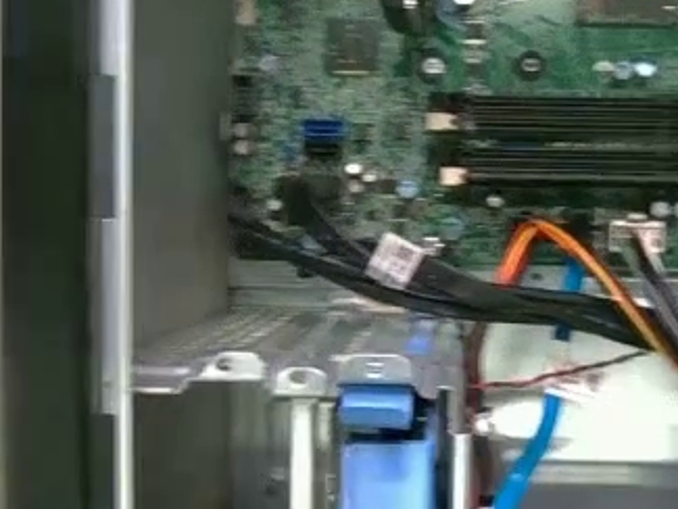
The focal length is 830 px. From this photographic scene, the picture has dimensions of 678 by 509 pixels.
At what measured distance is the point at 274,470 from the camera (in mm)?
363

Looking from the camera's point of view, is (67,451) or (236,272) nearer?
(67,451)

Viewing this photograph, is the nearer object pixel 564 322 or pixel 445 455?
pixel 445 455

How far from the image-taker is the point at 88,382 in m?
0.196

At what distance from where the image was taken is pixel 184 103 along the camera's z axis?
0.274 metres

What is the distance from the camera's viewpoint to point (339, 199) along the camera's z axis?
0.333 metres

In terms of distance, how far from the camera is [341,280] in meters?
0.286

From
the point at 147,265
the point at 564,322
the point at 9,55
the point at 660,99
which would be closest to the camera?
the point at 9,55

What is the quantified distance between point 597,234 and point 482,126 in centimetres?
6.2

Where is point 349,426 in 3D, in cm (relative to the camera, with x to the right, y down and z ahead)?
(0.3, 4.1, 20.0)

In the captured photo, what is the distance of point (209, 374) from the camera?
7.99 inches

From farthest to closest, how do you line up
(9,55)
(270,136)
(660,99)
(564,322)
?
1. (270,136)
2. (660,99)
3. (564,322)
4. (9,55)

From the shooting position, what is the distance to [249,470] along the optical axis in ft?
1.198

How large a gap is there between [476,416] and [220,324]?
98 mm

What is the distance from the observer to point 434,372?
0.688 ft

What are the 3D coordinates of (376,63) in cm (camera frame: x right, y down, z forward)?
(1.6, -7.7, 33.2)

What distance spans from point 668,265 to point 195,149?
7.34 inches

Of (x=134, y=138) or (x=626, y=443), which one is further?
(x=626, y=443)

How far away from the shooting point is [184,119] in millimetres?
273

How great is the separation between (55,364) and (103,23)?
76 millimetres

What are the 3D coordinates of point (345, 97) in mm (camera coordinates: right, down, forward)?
(3, -64, 336)

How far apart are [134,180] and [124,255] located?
0.019 meters

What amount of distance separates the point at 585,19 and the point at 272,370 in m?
0.201
